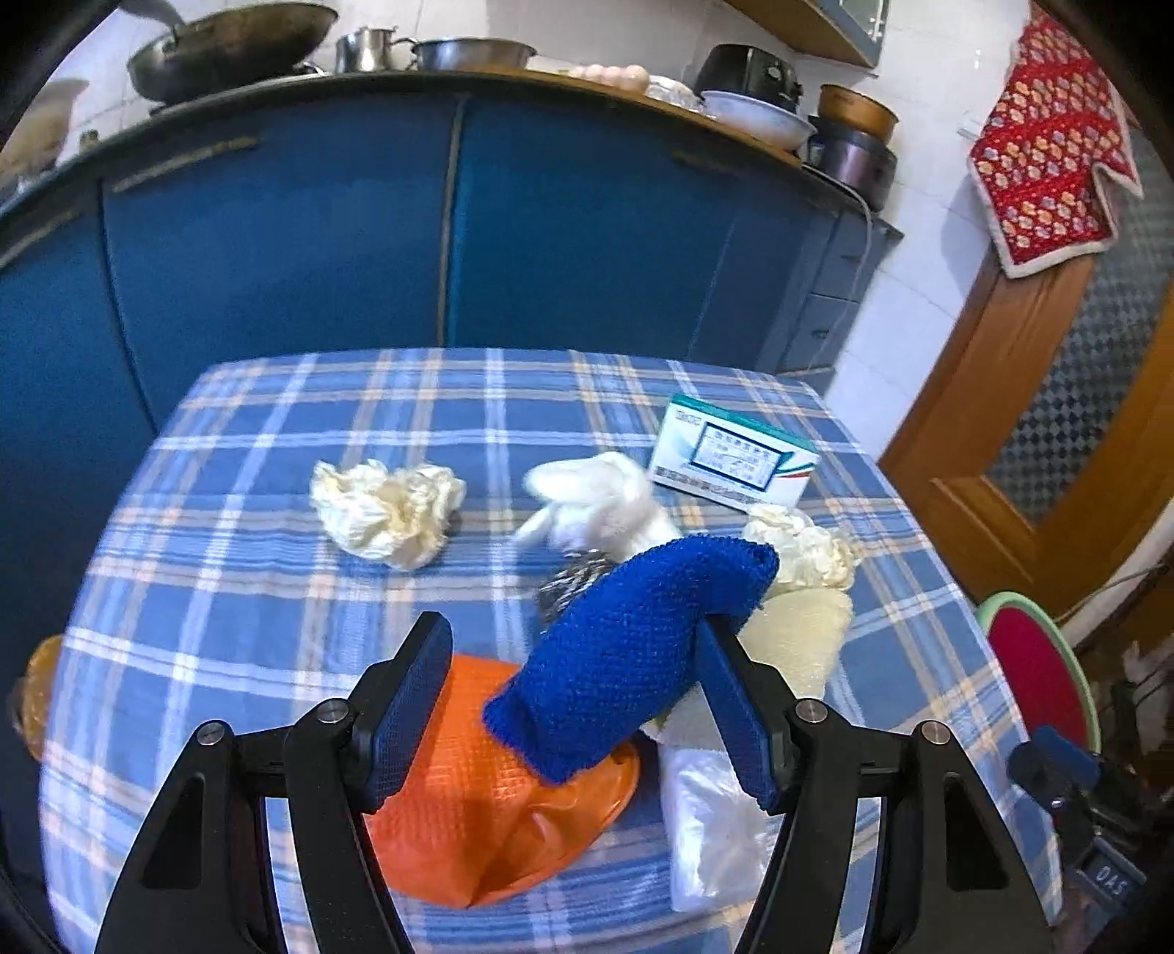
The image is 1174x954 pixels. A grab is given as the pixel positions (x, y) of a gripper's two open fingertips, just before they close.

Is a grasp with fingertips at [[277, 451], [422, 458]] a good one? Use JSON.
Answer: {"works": false, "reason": "misses"}

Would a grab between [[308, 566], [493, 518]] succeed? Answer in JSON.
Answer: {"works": true}

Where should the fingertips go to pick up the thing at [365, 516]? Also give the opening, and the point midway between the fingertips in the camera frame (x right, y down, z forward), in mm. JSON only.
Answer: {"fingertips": [[310, 562], [486, 514]], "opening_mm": 83, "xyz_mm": [-77, 16, 186]}

